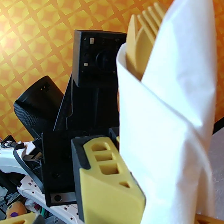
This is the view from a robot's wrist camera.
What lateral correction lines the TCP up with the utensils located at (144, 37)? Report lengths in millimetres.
14 to the right
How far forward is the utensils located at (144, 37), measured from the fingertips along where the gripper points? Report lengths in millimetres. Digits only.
32
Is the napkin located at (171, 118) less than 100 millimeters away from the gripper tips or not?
Yes.
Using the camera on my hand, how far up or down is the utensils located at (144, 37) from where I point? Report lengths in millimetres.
76 up
